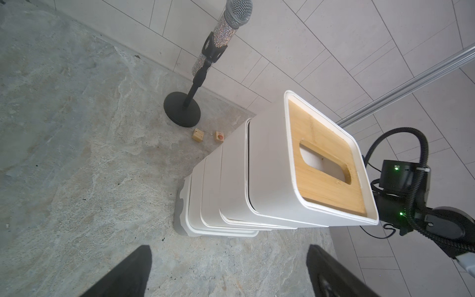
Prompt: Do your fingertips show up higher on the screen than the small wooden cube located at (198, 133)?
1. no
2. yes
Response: 1

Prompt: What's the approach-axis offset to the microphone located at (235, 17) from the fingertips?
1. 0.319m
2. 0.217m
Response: 1

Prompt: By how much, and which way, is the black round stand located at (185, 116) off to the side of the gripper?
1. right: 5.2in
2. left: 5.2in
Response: 2

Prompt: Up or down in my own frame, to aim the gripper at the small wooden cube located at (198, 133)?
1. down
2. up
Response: 1

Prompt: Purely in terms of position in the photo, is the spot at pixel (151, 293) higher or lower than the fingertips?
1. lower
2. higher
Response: 1

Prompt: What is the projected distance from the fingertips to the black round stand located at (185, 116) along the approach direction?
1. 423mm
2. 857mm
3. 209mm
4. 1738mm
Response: 1

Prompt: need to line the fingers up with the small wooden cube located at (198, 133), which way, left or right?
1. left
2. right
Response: 1

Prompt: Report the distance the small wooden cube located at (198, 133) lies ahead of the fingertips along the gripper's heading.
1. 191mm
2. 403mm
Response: 2

